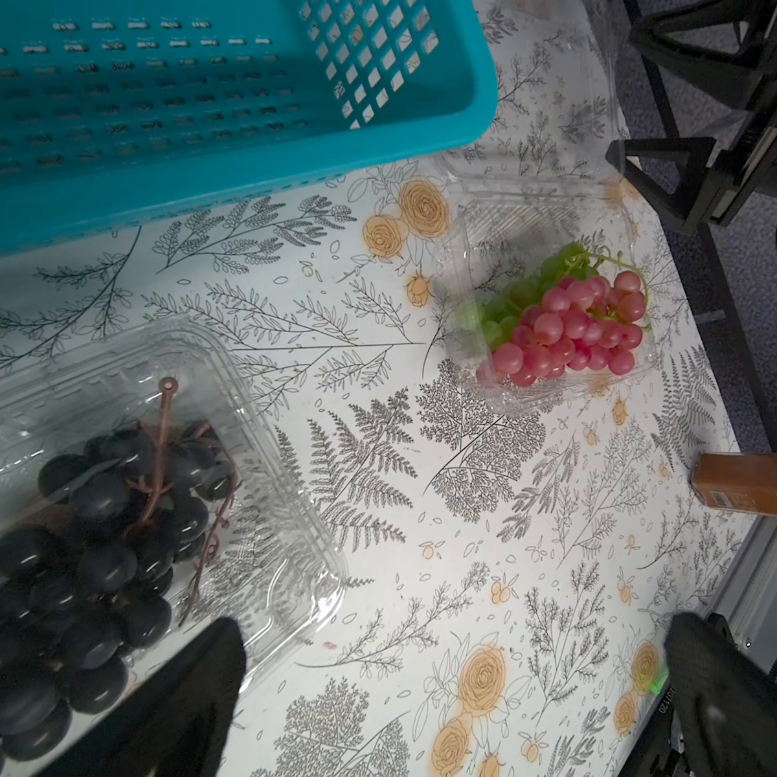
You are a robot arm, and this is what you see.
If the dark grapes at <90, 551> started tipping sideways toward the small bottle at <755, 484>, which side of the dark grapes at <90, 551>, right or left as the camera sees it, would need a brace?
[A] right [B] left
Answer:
[A] right
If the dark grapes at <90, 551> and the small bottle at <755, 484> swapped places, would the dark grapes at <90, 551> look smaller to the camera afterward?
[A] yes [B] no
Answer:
[A] yes
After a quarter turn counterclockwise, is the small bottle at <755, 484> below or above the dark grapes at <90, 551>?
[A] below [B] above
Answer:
[B] above
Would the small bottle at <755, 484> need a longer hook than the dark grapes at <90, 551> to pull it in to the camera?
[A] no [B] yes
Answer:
[B] yes
